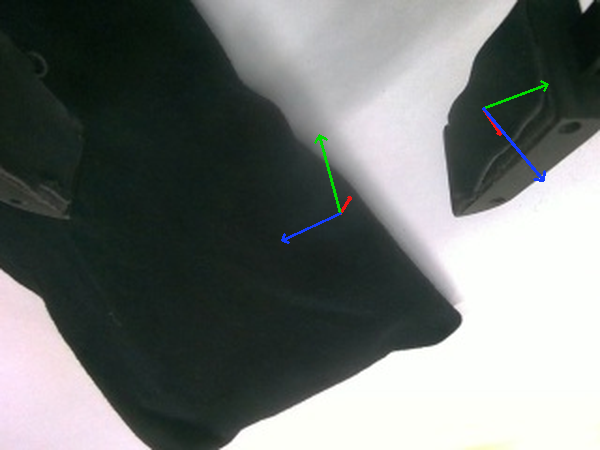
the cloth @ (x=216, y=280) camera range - 19.6 cm
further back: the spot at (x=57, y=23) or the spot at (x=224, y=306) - The spot at (x=224, y=306)
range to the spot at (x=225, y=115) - 14.2 cm
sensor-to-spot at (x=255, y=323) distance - 20.7 cm
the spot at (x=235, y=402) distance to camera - 23.4 cm
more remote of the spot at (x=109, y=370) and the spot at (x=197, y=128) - The spot at (x=109, y=370)
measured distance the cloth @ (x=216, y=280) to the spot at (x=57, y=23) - 11.9 cm
